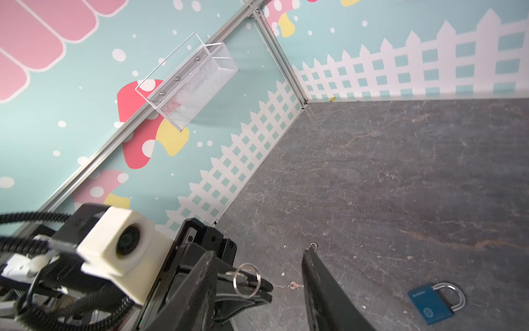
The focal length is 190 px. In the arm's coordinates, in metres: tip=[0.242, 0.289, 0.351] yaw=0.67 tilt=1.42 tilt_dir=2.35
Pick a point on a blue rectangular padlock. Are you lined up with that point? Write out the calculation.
Blue rectangular padlock: pixel (427, 300)
Going straight down, the gripper lands: below the image
Offset right in the image ~ 0.078 m
Offset up in the image ~ 0.050 m
Image right, in the arm's axes = (cos(yaw), sin(yaw)) = (cos(0.67), sin(0.67)) = (0.784, 0.621)
Image up, in the arm's axes = (-sin(yaw), cos(yaw)) = (-0.621, 0.784)
Move = offset right * image right + offset up * image up = 0.078 * (0.784, 0.621) + 0.050 * (-0.621, 0.784) = (0.030, 0.088) m
Goal = tip + move = (0.242, 0.289) + (0.030, 0.088) = (0.272, 0.377) m
Distance to move = sqrt(0.030**2 + 0.088**2) = 0.093 m
Lined up (within 0.02 m)? 0.093 >= 0.02, so no
